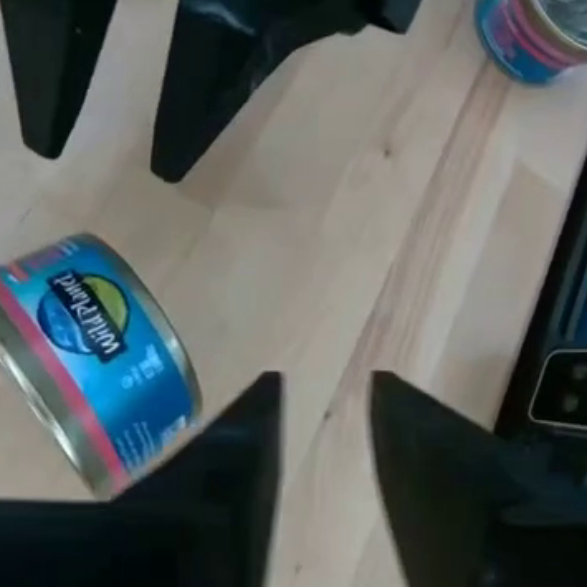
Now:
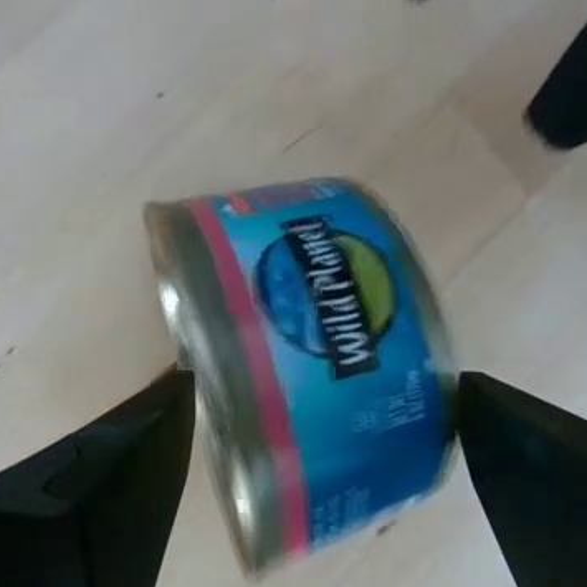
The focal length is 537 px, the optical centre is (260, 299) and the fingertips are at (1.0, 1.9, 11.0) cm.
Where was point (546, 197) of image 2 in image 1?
[224, 210]
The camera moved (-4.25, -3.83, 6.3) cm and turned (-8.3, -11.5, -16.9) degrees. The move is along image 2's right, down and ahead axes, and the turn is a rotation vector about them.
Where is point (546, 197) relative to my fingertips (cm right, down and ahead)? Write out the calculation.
In image 1: (224, 210)
Lens distortion: small
Corrected for the turn = (224, 210) rotated by (8.3, 11.5, 16.9) degrees = (372, 136)
Parallax in x = 372 - 546 = -174 px
Pixels from centre = 372 - 260 = 112 px
Depth = (focal length * move right - pixels from centre * move ahead) / parallax = (537 * (-4.25) - 112 * 6.3) / (-174) = (-2282.25 - 705.6) / (-174) = -2987.85 / (-174) = 17.2 cm
Right of the camera = (x - centre x) * depth / focal length = (546 - 260) * 17.2 / 537 = 9.2 cm
Down from the camera = (y - centre y) * depth / focal length = (197 - 299) * 17.2 / 537 = -3.3 cm
Offset = (right, down, depth) - fingertips = (9.2, -3.3, 17.2) - (1.0, 1.9, 11.0) = (8.2, -5.2, 6.2) cm
Would closing now pinch that exact spot? no
